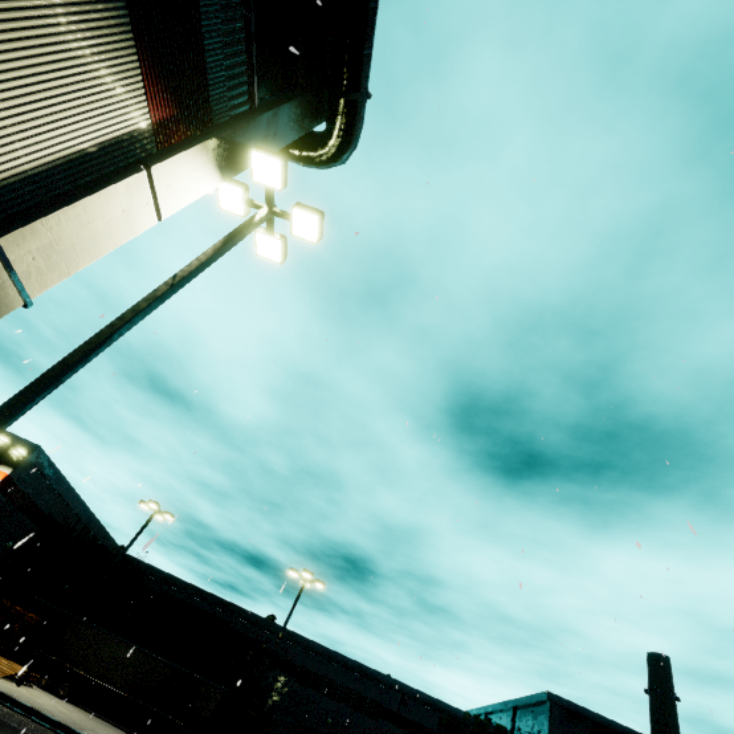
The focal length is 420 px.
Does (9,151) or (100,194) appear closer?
(9,151)

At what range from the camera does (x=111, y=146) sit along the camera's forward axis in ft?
20.8

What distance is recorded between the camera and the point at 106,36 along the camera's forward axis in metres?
5.68

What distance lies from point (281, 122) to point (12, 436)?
33978 millimetres

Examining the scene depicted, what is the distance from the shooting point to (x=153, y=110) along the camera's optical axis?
22.2 ft

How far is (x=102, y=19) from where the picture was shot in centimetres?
556

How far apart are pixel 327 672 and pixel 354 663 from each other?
9.02 ft

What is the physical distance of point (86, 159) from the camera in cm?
606

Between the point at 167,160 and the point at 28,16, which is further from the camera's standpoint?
the point at 167,160

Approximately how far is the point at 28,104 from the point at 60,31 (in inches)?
36.8

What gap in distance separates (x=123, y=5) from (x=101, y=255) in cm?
326

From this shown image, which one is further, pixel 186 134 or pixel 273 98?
pixel 273 98

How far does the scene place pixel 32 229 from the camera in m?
5.52

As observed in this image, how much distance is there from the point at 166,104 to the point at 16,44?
2.30 m

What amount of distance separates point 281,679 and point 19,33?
167 ft

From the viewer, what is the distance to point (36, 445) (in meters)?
31.7

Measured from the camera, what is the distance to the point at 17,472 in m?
30.9

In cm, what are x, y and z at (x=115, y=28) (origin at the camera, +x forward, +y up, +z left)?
(575, 442, 326)

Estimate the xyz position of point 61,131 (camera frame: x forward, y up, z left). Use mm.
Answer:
(5612, 2980, 3845)

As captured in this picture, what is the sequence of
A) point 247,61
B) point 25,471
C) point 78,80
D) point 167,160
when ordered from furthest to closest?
point 25,471, point 247,61, point 167,160, point 78,80

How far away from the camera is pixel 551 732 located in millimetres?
41630

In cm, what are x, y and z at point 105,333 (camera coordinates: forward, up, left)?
(629, 48, 372)

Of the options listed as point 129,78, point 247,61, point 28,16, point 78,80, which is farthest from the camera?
point 247,61
